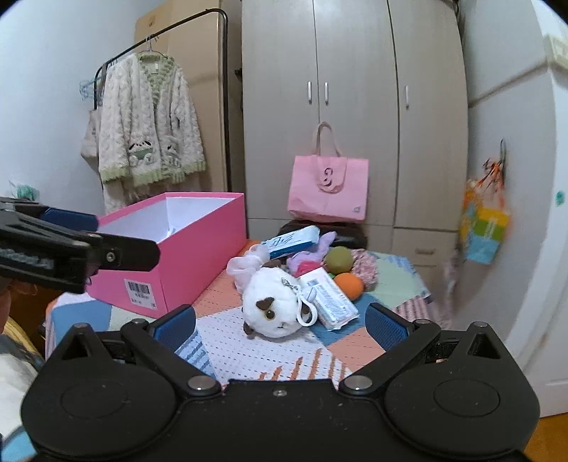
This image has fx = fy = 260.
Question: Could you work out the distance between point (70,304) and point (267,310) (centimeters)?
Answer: 33.9 cm.

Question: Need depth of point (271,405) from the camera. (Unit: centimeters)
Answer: 5.0 cm.

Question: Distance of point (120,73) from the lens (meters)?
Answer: 0.799 m.

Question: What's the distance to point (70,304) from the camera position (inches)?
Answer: 13.0 in.

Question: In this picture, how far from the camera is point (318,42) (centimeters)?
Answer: 90.7 cm.

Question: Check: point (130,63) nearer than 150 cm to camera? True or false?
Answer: True.

